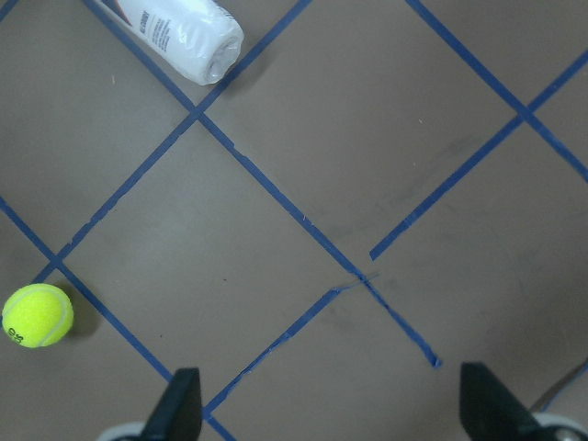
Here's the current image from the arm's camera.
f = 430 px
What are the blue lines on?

The grey-brown floor surface

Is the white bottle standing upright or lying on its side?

The white bottle is lying on its side.

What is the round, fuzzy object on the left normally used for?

It is normally used for playing tennis.

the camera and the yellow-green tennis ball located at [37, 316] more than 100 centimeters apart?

No

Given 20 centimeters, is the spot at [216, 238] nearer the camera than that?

No

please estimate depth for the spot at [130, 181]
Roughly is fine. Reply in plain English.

The spot at [130, 181] sits about 48 centimeters away.

